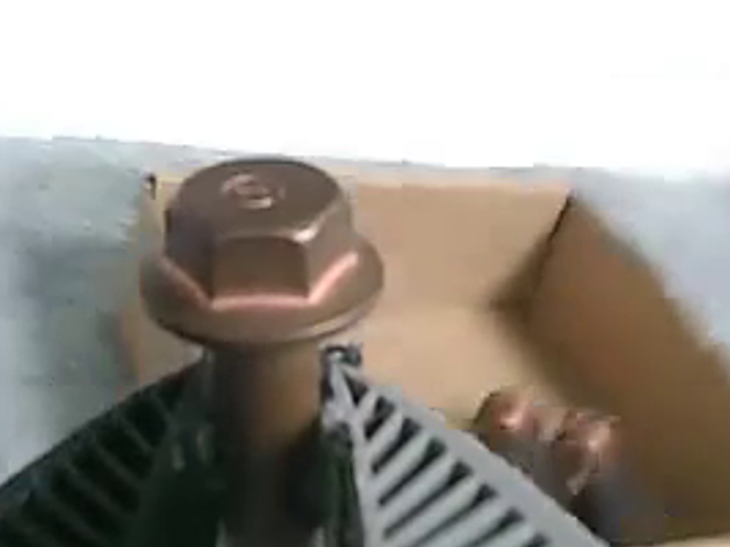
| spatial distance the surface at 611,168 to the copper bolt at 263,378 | 47.3 cm |
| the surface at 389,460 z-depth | 11.0 cm |
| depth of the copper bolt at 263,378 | 11.1 cm |
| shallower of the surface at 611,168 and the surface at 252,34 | The surface at 252,34 |
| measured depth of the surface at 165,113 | 45.3 cm |
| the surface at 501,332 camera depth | 43.1 cm |
